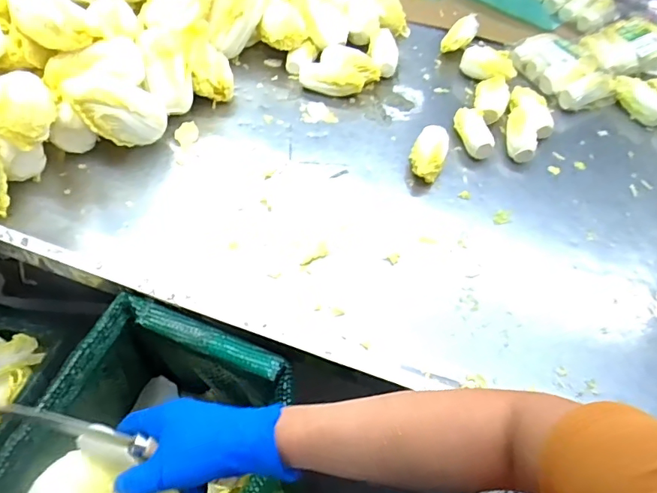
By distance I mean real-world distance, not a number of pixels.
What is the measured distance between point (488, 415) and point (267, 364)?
11.29 inches

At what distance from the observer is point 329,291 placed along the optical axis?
0.650 meters

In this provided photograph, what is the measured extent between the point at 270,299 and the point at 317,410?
0.817 ft

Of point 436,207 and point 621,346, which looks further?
point 436,207

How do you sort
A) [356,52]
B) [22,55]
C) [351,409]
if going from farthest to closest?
1. [356,52]
2. [22,55]
3. [351,409]

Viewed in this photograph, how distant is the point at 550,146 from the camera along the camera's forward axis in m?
0.840

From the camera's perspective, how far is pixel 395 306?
25.69 inches

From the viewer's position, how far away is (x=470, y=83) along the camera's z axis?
0.941 meters

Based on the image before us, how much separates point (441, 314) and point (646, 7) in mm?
915

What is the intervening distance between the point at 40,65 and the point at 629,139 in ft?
3.205

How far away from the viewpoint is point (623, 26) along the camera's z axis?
0.953 metres

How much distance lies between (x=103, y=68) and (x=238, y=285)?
1.311 feet

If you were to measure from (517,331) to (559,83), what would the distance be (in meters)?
0.526

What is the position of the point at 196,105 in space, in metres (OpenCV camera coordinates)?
(-0.229, -0.244, 0.854)

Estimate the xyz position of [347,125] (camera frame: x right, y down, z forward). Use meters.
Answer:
(0.032, -0.209, 0.849)

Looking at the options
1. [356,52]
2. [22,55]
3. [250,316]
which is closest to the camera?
[250,316]

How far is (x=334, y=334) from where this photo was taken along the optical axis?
0.615 metres

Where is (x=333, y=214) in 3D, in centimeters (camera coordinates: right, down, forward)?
(0.7, -4.7, 72.5)

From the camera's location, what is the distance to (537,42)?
0.944 meters

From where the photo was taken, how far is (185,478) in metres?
0.375

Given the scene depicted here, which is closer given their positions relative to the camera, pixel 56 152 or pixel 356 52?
pixel 56 152

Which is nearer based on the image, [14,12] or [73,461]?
[73,461]

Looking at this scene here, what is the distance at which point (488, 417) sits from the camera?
34.6cm
